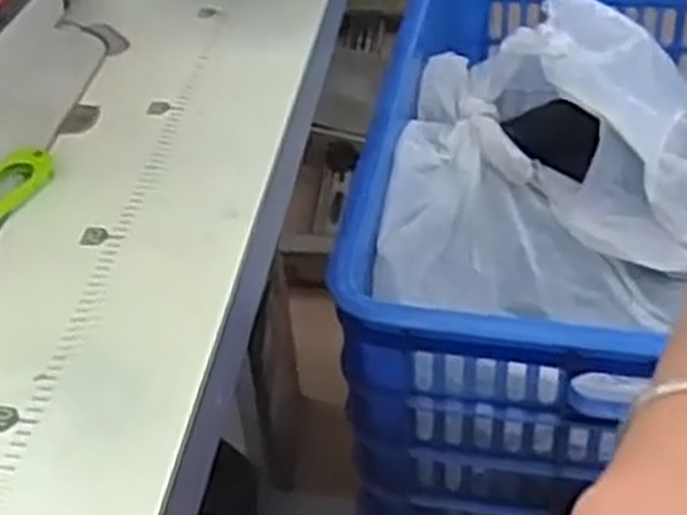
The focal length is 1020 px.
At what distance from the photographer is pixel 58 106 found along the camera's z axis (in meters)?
0.53

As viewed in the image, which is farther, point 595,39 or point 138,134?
point 595,39

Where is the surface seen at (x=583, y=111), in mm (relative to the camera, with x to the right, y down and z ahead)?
(191, -117, 811)

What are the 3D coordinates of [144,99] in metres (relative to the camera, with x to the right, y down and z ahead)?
(-0.103, -0.082, 0.520)

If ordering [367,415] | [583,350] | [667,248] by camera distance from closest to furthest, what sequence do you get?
1. [583,350]
2. [367,415]
3. [667,248]

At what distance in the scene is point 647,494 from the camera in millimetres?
248

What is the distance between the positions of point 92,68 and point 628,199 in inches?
17.39

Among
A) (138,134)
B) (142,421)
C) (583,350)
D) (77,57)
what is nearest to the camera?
(142,421)

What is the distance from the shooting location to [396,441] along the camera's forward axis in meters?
0.72

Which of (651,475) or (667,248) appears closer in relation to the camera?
(651,475)

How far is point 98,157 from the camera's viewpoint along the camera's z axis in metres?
0.49

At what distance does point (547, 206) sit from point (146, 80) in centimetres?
40.5

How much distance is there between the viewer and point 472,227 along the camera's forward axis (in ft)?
2.63

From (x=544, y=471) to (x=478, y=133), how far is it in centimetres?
29.6

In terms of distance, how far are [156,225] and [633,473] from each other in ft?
0.82

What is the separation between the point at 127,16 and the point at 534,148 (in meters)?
0.39

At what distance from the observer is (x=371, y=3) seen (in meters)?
2.00

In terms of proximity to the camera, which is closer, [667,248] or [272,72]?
[272,72]

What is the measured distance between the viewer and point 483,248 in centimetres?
79.5

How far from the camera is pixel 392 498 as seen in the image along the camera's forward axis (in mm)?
755

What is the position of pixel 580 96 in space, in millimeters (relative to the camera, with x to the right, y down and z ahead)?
(188, -128, 810)

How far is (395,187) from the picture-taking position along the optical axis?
76.7 cm
